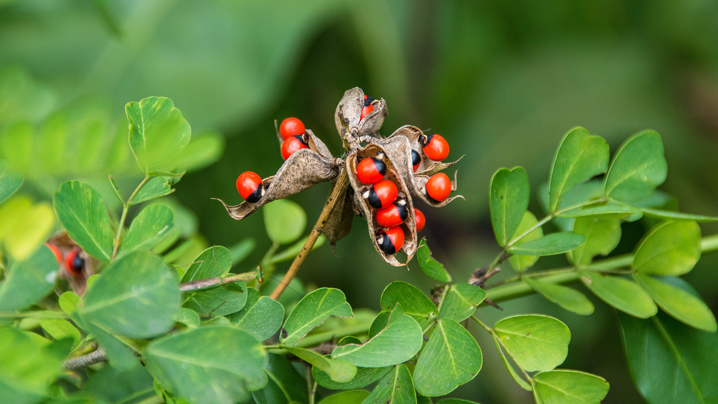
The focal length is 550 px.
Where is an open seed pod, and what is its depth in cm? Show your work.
Pixel: (292, 178)
Endpoints: (229, 214), (337, 158)
Span in the image = sqrt((337 - 229)^2 + (214 - 158)^2) = 122 px
True span ≈ 2.9 cm
Distance from the camera = focal length * true span / span in the image = 550 * 2.9 / 122 = 13.1 cm
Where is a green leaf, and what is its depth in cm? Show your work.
Pixel: (206, 366)
Endpoints: (143, 358), (263, 369)
Span in the image = sqrt((263 - 143)^2 + (369 - 358)^2) = 121 px
True span ≈ 2.1 cm
Distance from the camera = focal length * true span / span in the image = 550 * 2.1 / 121 = 9.5 cm
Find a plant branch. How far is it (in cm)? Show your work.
Pixel: (314, 233)
Endpoints: (275, 300), (347, 167)
Span in the image = sqrt((347 - 275)^2 + (300 - 167)^2) = 151 px
True span ≈ 3.6 cm
Distance from the camera = focal length * true span / span in the image = 550 * 3.6 / 151 = 13.1 cm
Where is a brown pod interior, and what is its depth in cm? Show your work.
Pixel: (371, 210)
Endpoints: (362, 148), (407, 262)
Span in the image = sqrt((407 - 362)^2 + (262 - 148)^2) = 123 px
True span ≈ 2.9 cm
Distance from the camera = focal length * true span / span in the image = 550 * 2.9 / 123 = 13.0 cm
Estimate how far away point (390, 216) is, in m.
0.129
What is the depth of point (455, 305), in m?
0.133
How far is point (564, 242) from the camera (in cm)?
13.8
